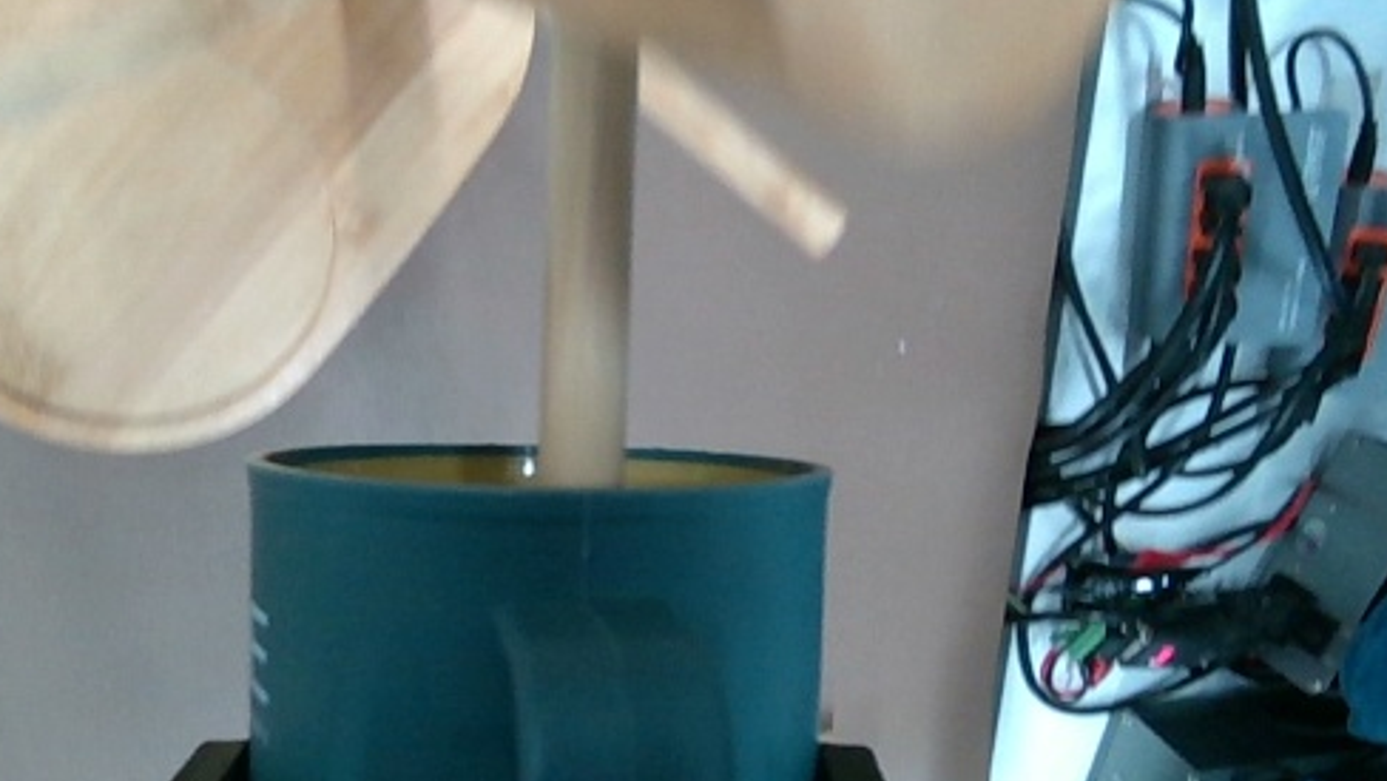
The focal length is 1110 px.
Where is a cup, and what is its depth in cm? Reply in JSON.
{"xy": [538, 736], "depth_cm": 9.9}
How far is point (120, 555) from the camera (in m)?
0.368
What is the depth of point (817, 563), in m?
0.135
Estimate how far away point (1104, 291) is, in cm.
45.2
